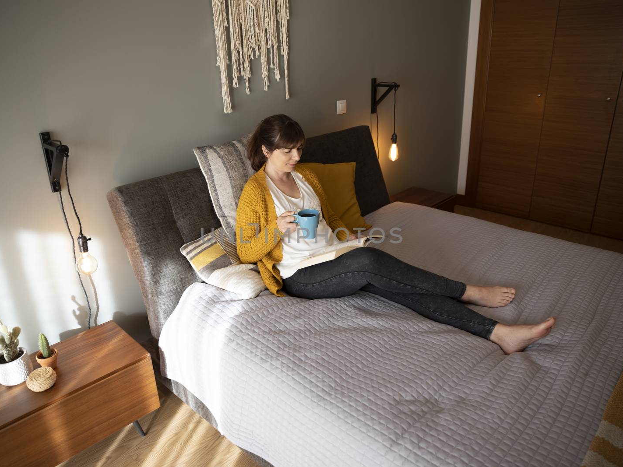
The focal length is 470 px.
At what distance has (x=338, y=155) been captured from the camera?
258 centimetres

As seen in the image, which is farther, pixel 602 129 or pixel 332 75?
pixel 602 129

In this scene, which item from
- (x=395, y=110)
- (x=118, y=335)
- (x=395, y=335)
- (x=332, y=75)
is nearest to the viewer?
(x=395, y=335)

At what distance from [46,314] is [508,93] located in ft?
11.3

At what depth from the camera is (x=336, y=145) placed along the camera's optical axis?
258 cm

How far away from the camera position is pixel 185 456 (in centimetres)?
182

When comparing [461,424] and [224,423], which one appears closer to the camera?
[461,424]

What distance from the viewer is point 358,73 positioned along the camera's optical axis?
9.73 feet

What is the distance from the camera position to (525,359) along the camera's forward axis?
1466mm

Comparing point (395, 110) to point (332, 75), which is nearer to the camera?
point (332, 75)

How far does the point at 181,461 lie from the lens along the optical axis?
180 centimetres

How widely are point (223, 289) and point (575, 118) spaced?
290 centimetres

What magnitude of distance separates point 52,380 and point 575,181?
3.55 metres

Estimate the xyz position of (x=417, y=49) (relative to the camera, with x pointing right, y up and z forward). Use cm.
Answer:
(74, 128, 333)

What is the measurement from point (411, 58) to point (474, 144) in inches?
42.9

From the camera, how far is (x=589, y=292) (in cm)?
183

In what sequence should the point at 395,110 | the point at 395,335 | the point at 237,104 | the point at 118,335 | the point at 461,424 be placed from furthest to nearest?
the point at 395,110
the point at 237,104
the point at 118,335
the point at 395,335
the point at 461,424

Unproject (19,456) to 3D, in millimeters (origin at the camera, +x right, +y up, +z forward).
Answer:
(-940, -719, 1507)

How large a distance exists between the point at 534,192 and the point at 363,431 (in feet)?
10.4

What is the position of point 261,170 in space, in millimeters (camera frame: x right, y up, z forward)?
(-213, 268, 1997)

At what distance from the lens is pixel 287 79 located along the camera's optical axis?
252cm

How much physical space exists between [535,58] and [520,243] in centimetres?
190

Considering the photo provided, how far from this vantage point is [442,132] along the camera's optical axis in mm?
3850
